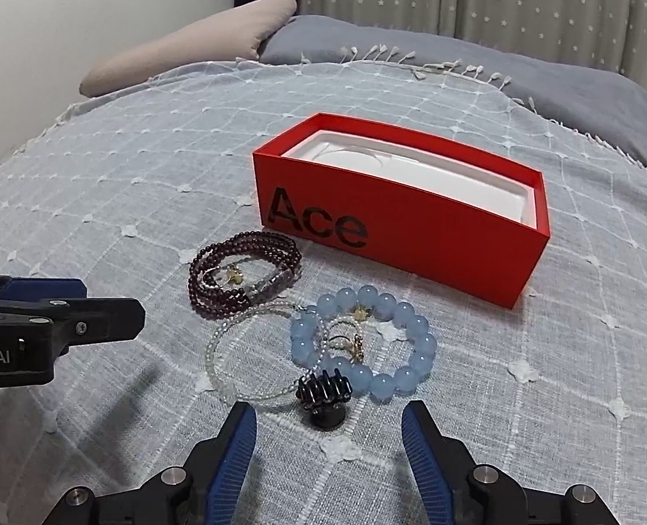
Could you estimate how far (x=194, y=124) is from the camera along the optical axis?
1.442 feet

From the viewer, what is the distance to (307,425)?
137 millimetres

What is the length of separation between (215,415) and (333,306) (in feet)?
0.279

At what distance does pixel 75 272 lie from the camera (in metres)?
0.217

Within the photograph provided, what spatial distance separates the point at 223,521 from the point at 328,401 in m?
0.077

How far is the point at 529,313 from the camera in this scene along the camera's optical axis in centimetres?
18.3

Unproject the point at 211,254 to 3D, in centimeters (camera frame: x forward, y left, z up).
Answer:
(22.3, 7.4, 0.7)

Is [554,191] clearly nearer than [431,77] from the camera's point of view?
Yes

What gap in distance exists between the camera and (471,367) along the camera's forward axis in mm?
156

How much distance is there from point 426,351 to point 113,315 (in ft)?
0.483

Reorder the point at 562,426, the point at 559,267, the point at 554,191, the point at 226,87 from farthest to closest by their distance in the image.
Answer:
the point at 226,87 → the point at 554,191 → the point at 559,267 → the point at 562,426

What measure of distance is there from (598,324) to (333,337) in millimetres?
177

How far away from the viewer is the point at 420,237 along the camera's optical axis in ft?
0.625

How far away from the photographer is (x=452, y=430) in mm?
131

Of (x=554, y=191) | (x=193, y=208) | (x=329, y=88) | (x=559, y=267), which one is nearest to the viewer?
(x=559, y=267)

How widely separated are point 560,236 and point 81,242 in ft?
1.331

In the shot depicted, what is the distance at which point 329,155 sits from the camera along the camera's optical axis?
0.247 meters

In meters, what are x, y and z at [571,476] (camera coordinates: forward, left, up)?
(0.106, -0.116, -0.093)

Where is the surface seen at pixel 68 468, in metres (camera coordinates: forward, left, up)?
(0.111, 0.126, -0.092)

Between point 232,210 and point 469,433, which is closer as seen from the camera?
point 469,433

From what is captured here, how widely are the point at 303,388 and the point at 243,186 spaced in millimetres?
202

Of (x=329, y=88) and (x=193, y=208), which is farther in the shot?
(x=329, y=88)

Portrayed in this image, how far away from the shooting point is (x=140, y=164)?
0.355m
